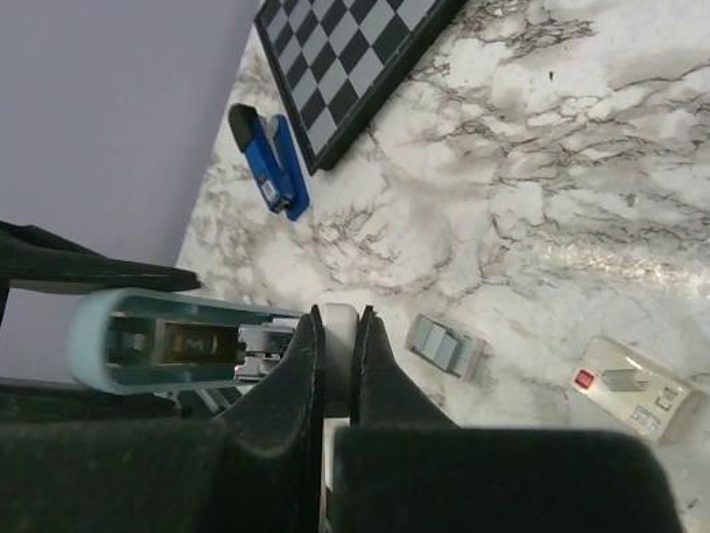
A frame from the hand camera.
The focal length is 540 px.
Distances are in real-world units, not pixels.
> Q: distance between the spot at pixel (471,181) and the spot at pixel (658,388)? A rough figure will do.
19 centimetres.
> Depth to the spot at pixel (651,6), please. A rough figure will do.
31 centimetres.
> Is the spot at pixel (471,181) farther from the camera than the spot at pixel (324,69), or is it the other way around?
The spot at pixel (324,69).
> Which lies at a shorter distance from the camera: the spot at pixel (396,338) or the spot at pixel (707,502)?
The spot at pixel (707,502).
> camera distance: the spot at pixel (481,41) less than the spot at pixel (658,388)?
No.
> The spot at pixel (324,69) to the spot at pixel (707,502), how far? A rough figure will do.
47 centimetres.
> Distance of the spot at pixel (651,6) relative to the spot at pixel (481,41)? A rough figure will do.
13 centimetres.
